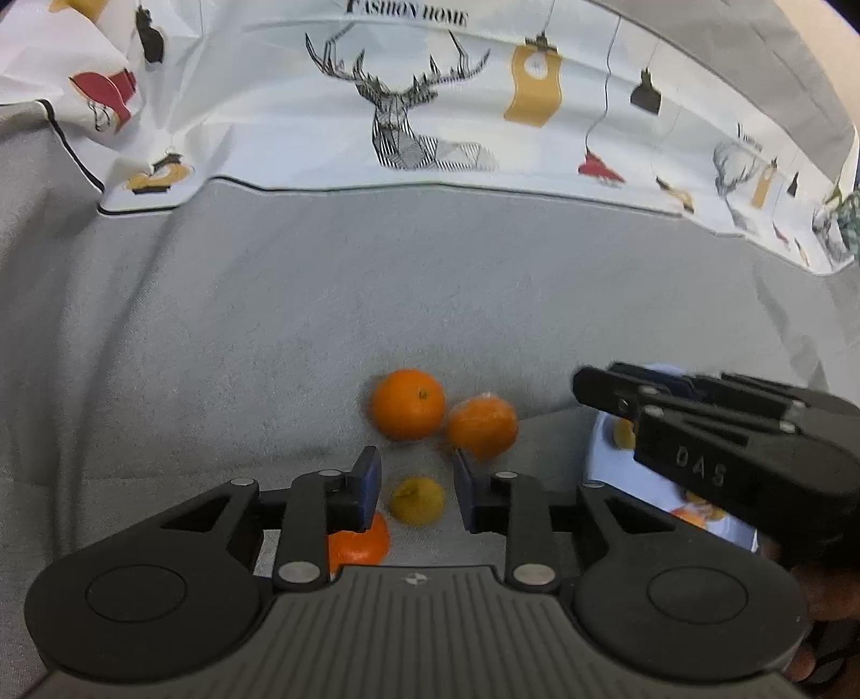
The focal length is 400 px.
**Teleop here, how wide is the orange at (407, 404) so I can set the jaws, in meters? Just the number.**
0.040

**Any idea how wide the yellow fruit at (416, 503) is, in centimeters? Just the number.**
2.8

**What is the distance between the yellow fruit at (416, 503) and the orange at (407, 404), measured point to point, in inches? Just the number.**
2.0

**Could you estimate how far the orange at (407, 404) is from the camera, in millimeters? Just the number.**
206

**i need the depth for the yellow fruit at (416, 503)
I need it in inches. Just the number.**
7.6

